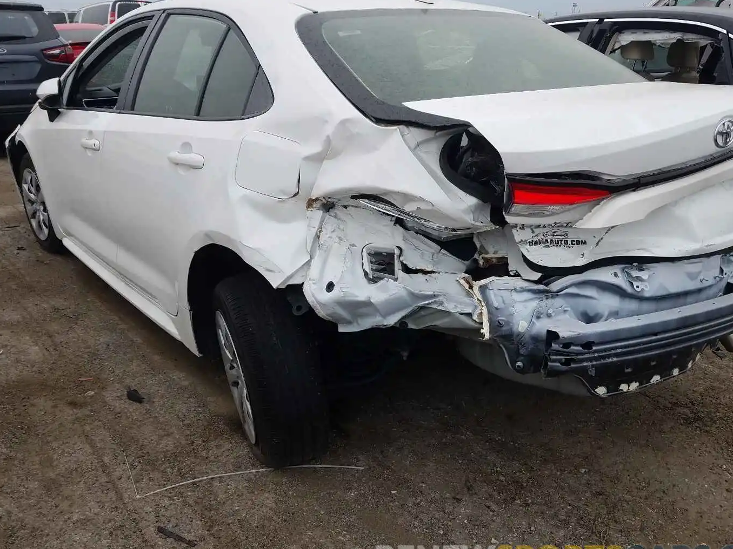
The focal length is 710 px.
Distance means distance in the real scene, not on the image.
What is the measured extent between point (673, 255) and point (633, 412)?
104cm

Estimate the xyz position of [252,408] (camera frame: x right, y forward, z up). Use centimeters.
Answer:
(-40, 246, -46)

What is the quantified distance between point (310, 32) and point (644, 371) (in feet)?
5.27

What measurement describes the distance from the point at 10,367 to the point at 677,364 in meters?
2.88

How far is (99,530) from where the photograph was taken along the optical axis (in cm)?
231

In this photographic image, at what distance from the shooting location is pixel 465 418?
2.90 meters

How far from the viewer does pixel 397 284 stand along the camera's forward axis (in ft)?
6.77

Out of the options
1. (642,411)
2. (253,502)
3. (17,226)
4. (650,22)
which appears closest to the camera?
(253,502)

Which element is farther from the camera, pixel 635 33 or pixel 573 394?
pixel 635 33

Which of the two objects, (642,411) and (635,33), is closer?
(642,411)

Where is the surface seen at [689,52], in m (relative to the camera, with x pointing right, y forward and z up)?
(1.98, 4.27, 1.36)

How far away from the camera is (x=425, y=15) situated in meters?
2.87

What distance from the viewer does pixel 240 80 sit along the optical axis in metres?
2.60

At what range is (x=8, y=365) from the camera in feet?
11.0

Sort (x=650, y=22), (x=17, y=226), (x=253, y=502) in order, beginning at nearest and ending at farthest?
(x=253, y=502)
(x=650, y=22)
(x=17, y=226)

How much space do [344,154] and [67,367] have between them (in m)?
1.97

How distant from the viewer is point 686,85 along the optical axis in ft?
8.57

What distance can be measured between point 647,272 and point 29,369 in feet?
9.00

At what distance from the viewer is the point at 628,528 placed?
227 cm

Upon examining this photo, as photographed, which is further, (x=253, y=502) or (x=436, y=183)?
(x=253, y=502)

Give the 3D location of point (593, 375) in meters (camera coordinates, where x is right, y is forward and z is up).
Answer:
(0.64, 1.99, -0.29)

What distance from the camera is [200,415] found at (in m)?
2.96

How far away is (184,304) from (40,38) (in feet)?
21.4
